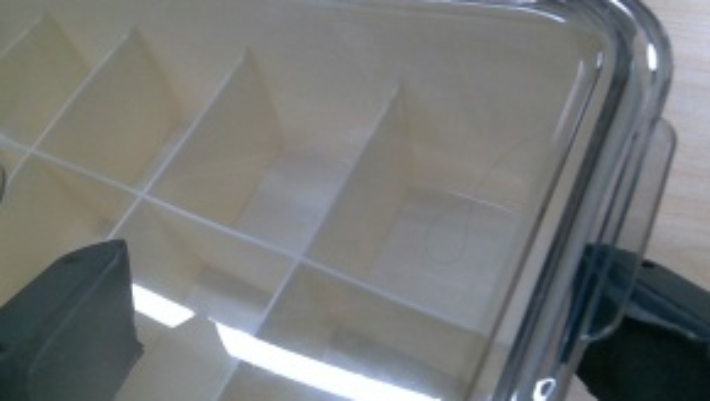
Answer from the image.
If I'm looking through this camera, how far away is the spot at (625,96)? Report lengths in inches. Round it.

roughly 4 in

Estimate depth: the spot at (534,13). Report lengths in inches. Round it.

roughly 5 in

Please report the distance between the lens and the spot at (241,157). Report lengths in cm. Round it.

roughly 19 cm

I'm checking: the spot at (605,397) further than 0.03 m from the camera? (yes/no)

yes

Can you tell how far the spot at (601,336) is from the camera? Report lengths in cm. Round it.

roughly 8 cm

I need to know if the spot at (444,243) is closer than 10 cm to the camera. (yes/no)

no

